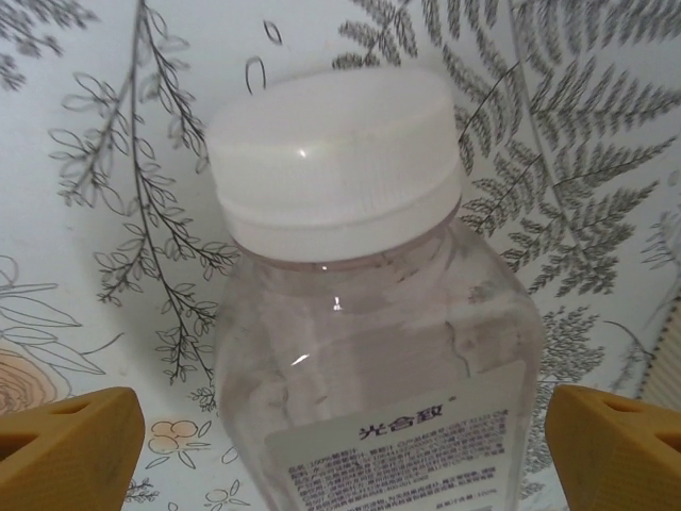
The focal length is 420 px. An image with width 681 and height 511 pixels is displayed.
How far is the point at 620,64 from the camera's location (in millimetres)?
98

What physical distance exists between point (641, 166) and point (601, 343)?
0.237 ft

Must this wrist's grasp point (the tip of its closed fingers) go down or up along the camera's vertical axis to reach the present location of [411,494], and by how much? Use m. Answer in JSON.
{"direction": "down", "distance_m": 0.024}

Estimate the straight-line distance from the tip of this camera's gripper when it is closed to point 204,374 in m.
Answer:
0.049

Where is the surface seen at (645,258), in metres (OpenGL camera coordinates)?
(0.100, -0.001, -0.136)

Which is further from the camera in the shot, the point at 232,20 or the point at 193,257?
the point at 193,257

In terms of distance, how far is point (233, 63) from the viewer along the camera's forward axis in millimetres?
80

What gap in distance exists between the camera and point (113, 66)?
7.6 centimetres

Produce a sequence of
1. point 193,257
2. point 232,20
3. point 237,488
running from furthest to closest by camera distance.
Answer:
1. point 237,488
2. point 193,257
3. point 232,20

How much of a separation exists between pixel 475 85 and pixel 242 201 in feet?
0.207

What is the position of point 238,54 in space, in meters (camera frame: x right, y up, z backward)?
(-0.020, 0.038, -0.080)

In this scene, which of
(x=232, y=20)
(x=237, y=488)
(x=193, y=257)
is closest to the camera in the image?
(x=232, y=20)

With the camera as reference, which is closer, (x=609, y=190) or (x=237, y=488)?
(x=609, y=190)

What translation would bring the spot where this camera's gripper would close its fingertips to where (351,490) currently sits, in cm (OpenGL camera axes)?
(0.2, -1.9, -0.1)

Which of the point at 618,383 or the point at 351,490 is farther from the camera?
the point at 618,383

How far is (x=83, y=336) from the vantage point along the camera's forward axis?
0.105 metres

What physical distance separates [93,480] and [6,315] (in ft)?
0.156

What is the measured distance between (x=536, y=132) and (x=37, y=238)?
11.8 cm

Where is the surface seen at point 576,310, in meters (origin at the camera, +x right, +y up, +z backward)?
(0.080, -0.019, -0.143)

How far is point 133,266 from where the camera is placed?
98 mm

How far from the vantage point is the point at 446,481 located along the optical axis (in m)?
0.102

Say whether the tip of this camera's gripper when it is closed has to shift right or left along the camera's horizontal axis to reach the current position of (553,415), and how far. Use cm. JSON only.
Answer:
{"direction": "right", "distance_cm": 4.6}

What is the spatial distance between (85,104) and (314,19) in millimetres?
46

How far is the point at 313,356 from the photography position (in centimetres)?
7.6

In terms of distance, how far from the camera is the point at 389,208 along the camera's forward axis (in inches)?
2.14

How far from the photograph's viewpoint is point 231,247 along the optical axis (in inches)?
3.98

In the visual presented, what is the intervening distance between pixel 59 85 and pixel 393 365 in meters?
0.080
